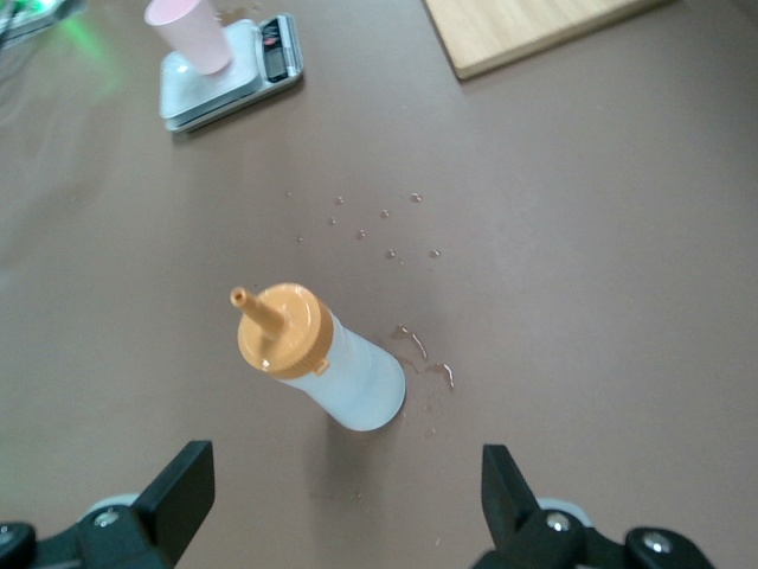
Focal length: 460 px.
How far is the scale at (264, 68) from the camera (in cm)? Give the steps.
True size ≈ 20.3 cm
Opposite edges: (161, 99), (297, 39)
Apparent size = √((297 − 161)² + (99 − 39)²) = 149 px
Depth = focal length × true size ÷ apparent size = 460 × 20.3 ÷ 149 = 62.7 cm
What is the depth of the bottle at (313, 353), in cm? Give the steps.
True size ≈ 4.8 cm
Opposite edges: (292, 386), (337, 318)
Apparent size = √((337 − 292)² + (386 − 318)²) = 82 px
Depth = focal length × true size ÷ apparent size = 460 × 4.8 ÷ 82 = 26.9 cm
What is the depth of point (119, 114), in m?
0.705
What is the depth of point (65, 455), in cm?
46.0
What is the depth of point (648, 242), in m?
0.379
